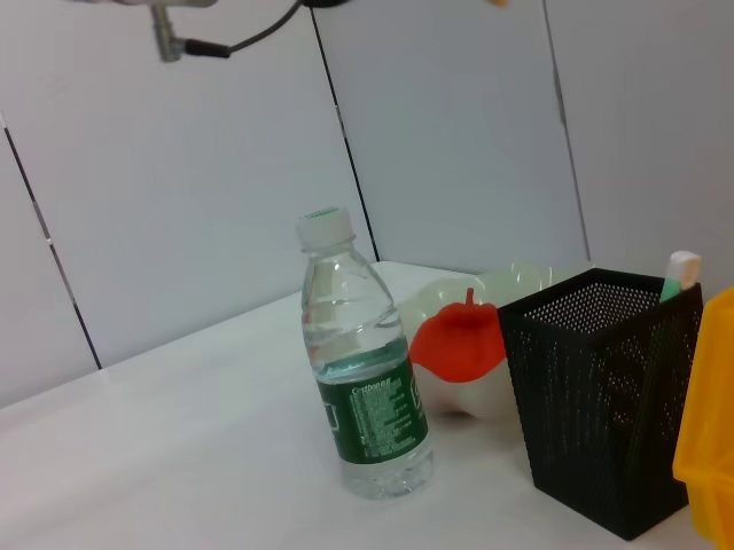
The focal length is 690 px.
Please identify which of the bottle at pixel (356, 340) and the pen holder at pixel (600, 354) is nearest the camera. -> the pen holder
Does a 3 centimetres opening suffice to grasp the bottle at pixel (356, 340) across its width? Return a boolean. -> false
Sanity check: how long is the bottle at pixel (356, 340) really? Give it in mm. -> about 178 millimetres
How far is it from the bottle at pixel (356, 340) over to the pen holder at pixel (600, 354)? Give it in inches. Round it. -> about 6 inches
